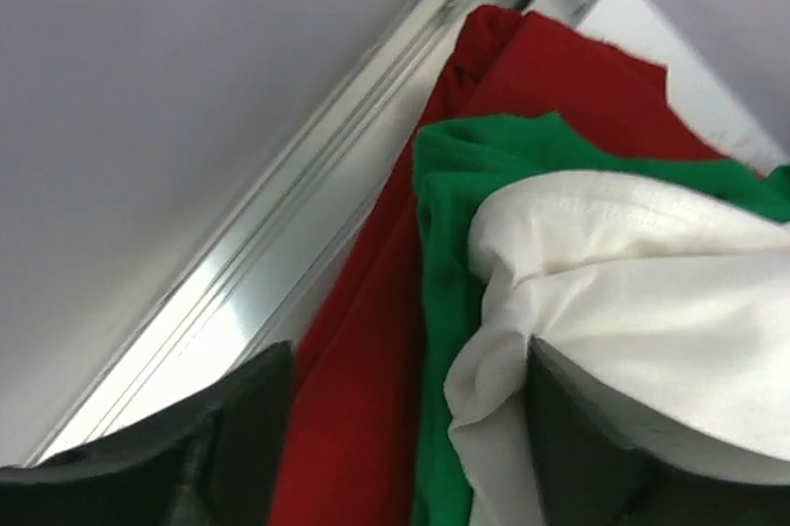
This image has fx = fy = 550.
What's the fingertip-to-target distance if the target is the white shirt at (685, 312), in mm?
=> Roughly 72 mm.
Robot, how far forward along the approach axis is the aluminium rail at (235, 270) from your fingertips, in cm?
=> Roughly 4.9 cm.
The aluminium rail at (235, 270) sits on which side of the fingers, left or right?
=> Left.
